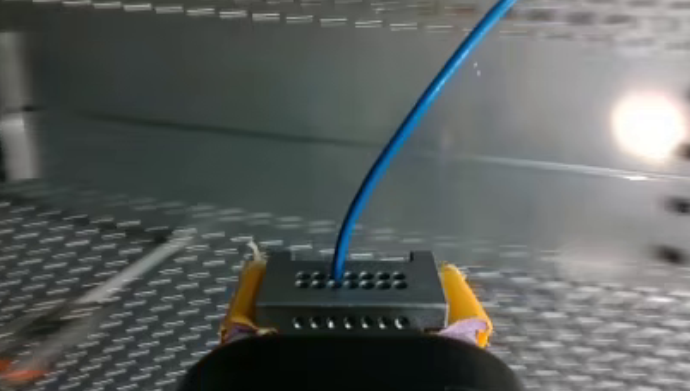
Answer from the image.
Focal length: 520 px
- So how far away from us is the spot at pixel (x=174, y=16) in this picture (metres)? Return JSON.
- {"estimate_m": 0.313}
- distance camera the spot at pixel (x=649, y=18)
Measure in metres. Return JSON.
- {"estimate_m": 0.273}
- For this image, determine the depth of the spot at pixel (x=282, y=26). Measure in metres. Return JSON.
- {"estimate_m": 0.304}
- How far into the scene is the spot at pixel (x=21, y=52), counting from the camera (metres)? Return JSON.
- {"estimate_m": 0.335}
